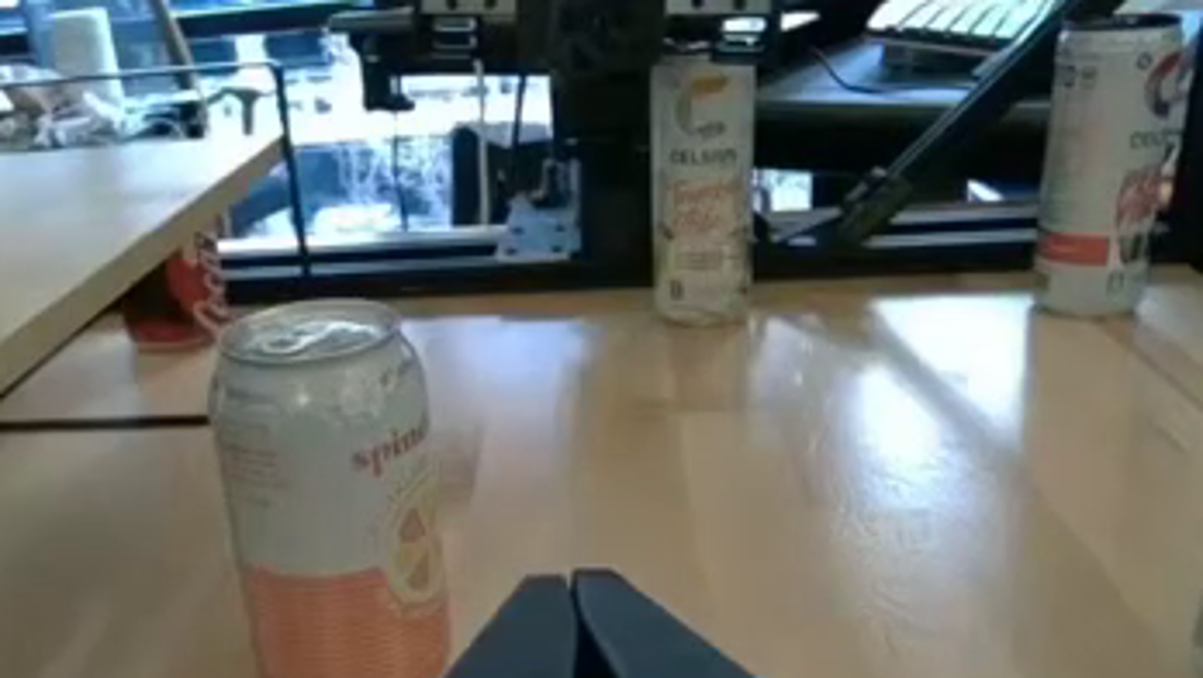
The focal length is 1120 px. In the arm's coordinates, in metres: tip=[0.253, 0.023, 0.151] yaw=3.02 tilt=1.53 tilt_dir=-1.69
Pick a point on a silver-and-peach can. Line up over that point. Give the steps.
Silver-and-peach can: pixel (333, 551)
Going straight down, the gripper lands: below the image
Error right in the image ~ -0.050 m
Error up in the image ~ 0.185 m
Image right, in the arm's axes = (cos(yaw), sin(yaw)) = (cos(3.02), sin(3.02)) = (-0.993, 0.121)
Image up, in the arm's axes = (-sin(yaw), cos(yaw)) = (-0.121, -0.993)
Move = error right * image right + error up * image up = -0.050 * (-0.993, 0.121) + 0.185 * (-0.121, -0.993) = (0.027, -0.190) m
New position = tip + move = (0.253, 0.023) + (0.027, -0.190) = (0.280, -0.167) m
Distance to move = sqrt(0.027**2 + (-0.190)**2) = 0.192 m
Lined up already (within 0.02 m)? 0.192 >= 0.02, so no
